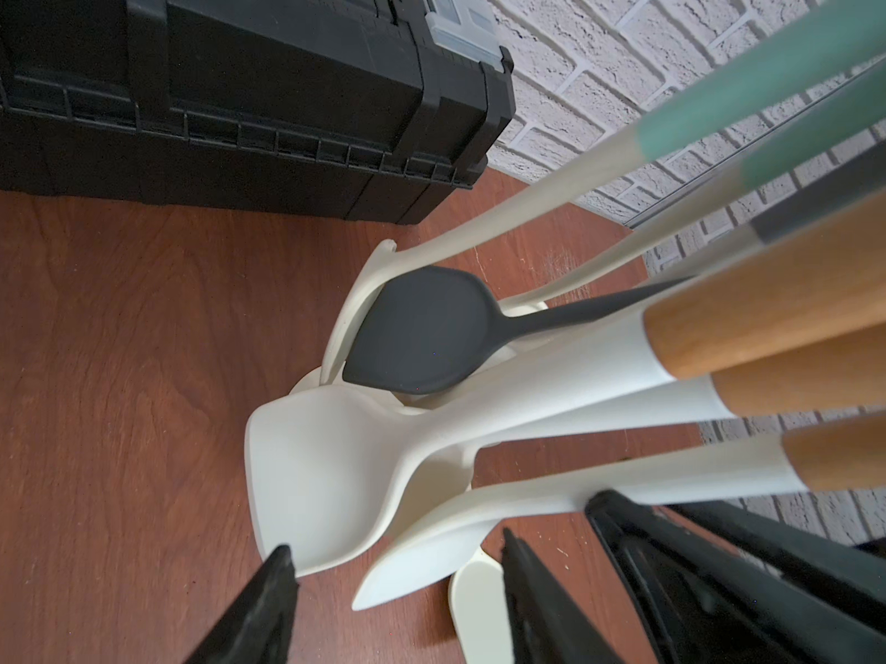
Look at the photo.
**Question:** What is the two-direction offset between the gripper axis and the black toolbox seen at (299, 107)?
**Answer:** left: 7.3 centimetres, up: 10.8 centimetres

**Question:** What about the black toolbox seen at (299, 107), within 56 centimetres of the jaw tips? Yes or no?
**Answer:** yes

